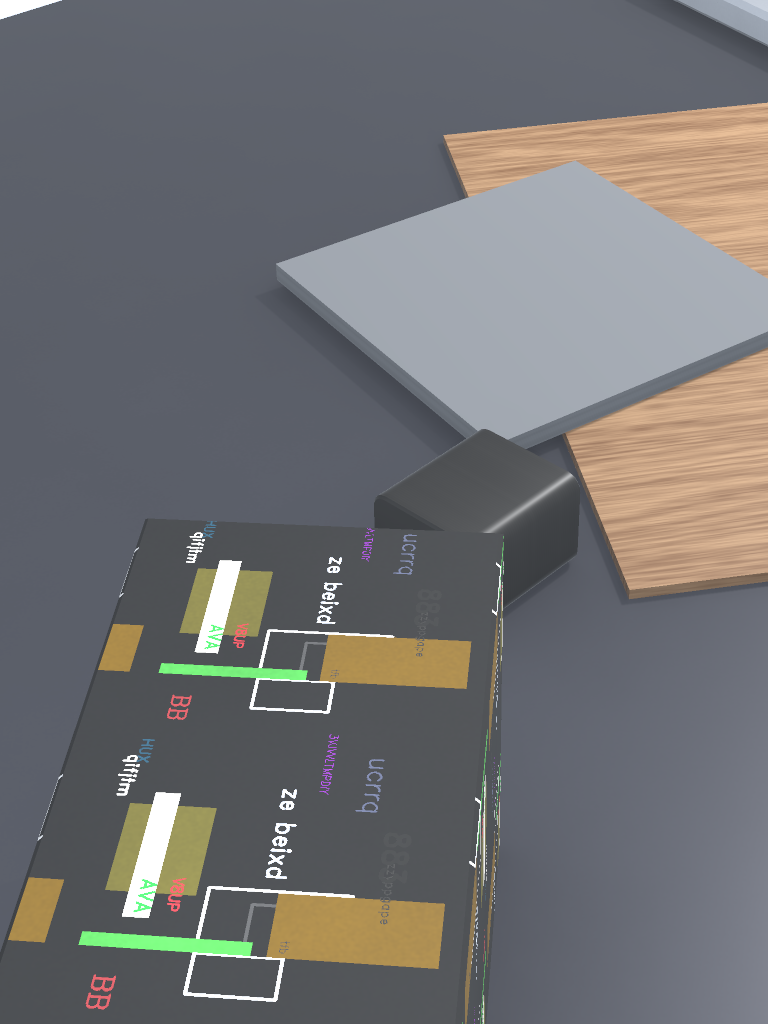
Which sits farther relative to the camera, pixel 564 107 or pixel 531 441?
pixel 564 107

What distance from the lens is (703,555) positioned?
41.6cm

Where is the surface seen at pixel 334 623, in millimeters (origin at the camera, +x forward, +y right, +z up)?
(287, -8, -18)

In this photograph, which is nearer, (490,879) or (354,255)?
(490,879)

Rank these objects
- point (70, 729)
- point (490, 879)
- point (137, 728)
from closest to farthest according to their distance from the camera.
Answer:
point (137, 728)
point (490, 879)
point (70, 729)

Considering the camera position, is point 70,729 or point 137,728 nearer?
point 137,728

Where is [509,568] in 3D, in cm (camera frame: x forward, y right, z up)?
(39.7, 2.8, -1.2)

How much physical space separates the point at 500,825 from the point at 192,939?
127 mm

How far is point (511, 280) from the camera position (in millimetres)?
504

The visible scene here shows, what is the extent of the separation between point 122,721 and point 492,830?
7.3cm

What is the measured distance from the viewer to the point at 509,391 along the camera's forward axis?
461 mm

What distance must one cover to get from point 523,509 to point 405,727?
0.440 feet

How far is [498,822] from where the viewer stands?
341 mm

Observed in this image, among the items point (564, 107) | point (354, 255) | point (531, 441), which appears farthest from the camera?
point (564, 107)

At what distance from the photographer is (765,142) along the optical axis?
0.575 metres

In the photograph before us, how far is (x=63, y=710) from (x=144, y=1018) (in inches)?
6.40

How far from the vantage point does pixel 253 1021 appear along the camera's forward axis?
0.750 feet

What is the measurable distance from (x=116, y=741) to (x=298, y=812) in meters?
0.031

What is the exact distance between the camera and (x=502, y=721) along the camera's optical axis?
1.244ft

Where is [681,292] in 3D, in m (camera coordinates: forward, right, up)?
(0.496, 0.082, 0.060)

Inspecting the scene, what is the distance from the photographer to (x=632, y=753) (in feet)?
1.217

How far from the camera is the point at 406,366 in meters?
0.471

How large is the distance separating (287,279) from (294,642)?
244mm
